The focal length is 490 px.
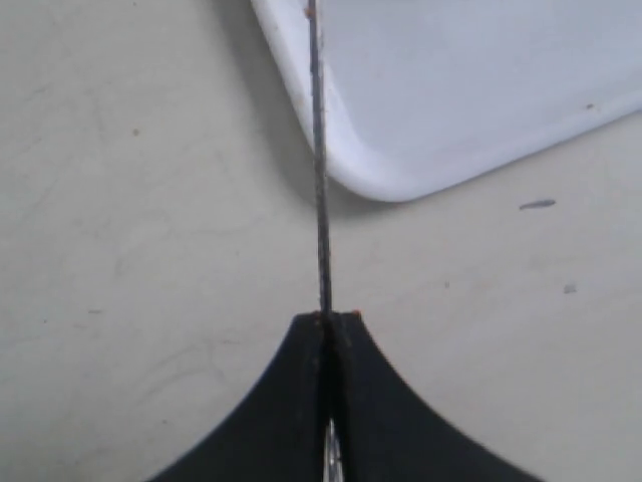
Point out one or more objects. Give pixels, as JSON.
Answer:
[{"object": "skewer", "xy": [321, 150]}]

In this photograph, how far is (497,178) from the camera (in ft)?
0.61

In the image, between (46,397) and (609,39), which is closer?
(46,397)

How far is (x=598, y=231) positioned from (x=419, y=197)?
0.219 feet

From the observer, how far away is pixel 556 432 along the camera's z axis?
6.81 inches

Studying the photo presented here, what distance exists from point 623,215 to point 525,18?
83 mm

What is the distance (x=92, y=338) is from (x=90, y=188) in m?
0.05

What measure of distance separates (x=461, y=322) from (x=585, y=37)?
11.9cm

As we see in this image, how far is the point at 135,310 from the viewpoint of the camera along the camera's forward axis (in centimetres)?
17.3

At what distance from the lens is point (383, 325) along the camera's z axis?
0.17 meters

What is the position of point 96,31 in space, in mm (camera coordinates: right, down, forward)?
(-83, -70, 186)

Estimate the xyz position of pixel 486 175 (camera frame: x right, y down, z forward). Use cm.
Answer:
(6.2, -1.6, 18.5)

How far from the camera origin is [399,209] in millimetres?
181

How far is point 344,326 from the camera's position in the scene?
4.20 inches

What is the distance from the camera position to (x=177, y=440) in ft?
0.55

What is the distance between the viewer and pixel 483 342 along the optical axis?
0.18 m
